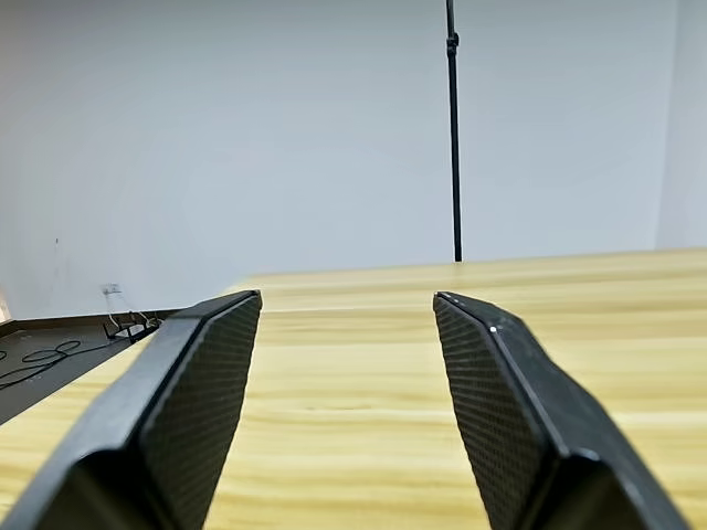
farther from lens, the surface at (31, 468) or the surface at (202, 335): surface at (31, 468)
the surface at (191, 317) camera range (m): 0.071
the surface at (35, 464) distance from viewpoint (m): 0.274
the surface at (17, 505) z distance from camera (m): 0.038
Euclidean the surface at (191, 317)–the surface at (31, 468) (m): 0.338
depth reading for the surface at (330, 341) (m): 0.449
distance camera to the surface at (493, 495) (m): 0.067
